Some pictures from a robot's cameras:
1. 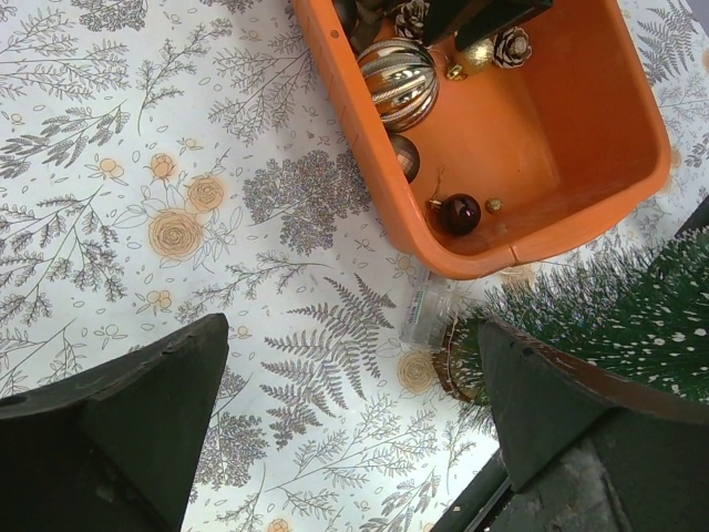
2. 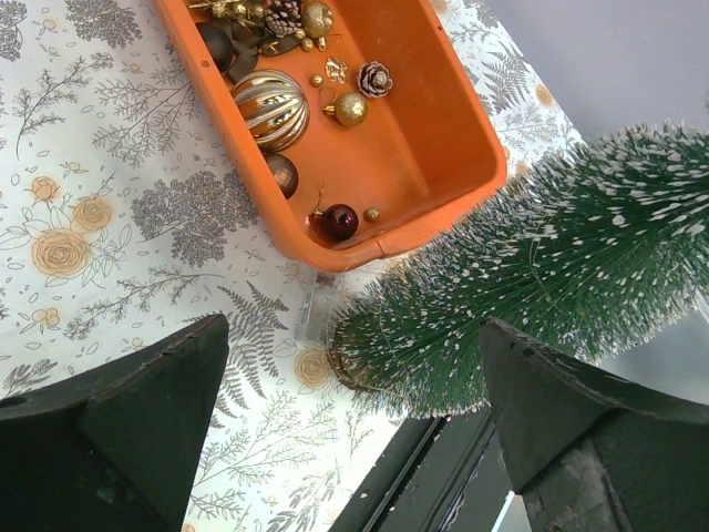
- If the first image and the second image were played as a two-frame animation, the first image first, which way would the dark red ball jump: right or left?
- left
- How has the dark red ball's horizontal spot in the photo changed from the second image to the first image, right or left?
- right
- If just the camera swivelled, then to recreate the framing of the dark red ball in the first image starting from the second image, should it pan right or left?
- left
